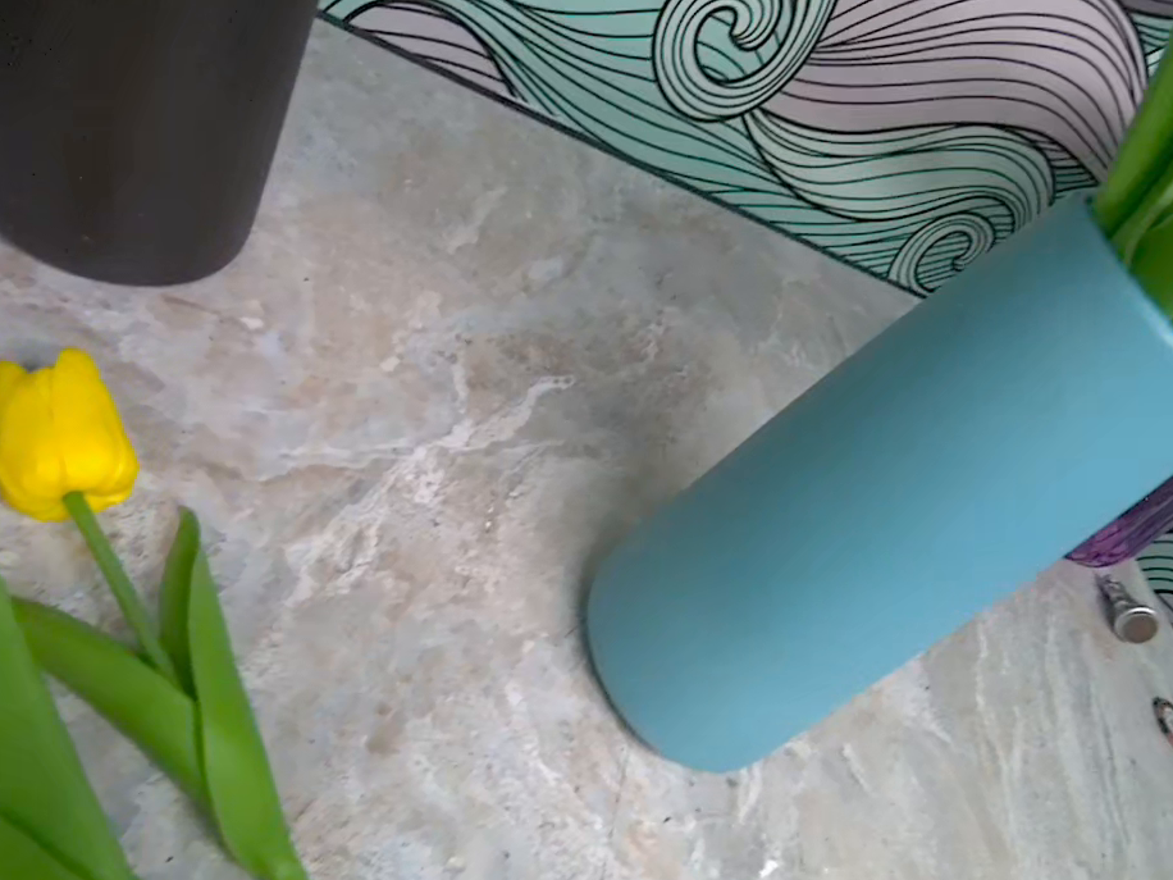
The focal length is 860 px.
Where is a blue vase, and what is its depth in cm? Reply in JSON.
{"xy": [1026, 401], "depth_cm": 22.5}
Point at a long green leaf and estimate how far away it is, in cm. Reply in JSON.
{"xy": [19, 742], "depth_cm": 20.1}
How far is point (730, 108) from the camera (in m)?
0.63
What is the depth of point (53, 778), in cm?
20.3
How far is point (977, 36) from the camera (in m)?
0.63
